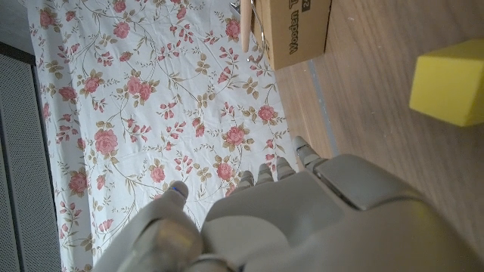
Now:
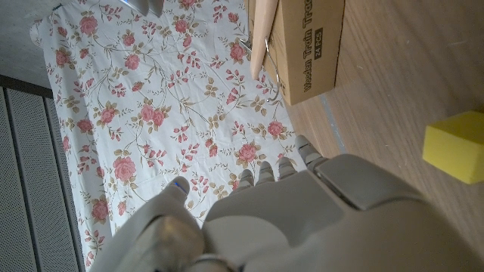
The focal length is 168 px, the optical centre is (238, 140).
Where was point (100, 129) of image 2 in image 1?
[83, 98]
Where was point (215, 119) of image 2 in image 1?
[205, 98]
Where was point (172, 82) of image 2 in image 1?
[162, 55]
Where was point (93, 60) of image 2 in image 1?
[80, 24]
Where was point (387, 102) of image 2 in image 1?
[377, 56]
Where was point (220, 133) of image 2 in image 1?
[208, 113]
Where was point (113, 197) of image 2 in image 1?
[93, 170]
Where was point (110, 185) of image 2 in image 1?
[90, 158]
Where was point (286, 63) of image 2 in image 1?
[269, 13]
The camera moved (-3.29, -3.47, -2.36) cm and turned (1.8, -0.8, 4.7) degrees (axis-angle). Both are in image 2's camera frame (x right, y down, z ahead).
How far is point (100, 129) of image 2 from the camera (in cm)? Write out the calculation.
Match in image 1: (83, 98)
Lens distortion: small
Without the rotation = (83, 98) rotated by (-1.8, 0.8, -4.7) degrees = (86, 117)
Parallax in x = 86 - 100 = -14 px
Pixels from centre = 86 - 238 = -152 px
Depth = (focal length * move right - pixels from centre * move ahead) / parallax = (168 * (-3.29) - (-152) * (-2.36)) / (-14) = (-552.72 - 358.72) / (-14) = -911.44 / (-14) = 65.1 cm
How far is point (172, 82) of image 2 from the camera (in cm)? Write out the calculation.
Match in image 1: (162, 55)
Lens distortion: small, but non-square pixels can throw off triangulation
Estimated depth ~ 62.8 cm
